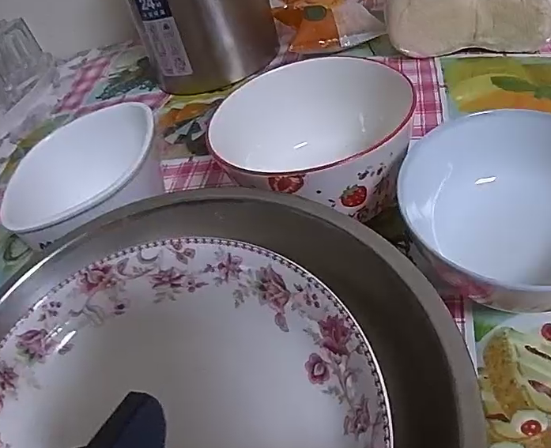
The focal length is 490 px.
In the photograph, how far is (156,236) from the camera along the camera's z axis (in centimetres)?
22.0

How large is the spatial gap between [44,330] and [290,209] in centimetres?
12.7

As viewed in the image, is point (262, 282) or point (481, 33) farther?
point (481, 33)

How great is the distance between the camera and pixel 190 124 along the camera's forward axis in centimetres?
38.8

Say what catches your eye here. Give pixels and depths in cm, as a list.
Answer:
- flowered plate (185, 442): 17.7 cm
- metal tray (434, 331): 14.8 cm

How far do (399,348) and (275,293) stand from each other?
5.9 centimetres

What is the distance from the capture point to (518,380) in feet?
0.594

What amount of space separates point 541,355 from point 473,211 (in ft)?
0.255

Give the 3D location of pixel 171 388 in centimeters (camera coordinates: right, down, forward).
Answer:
(-4.6, 6.8, 19.5)

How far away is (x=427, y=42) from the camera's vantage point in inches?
14.37

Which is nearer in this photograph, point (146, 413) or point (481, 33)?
point (146, 413)

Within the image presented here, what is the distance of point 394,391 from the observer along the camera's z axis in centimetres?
14.0

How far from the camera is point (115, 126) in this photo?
1.059 ft

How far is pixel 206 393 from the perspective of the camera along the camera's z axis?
18.9 cm

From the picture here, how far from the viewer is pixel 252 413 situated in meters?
0.177

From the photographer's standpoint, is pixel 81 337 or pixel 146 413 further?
pixel 81 337

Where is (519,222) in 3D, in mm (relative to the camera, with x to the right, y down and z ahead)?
(120, -2, 219)

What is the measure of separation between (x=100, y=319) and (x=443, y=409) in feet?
0.512
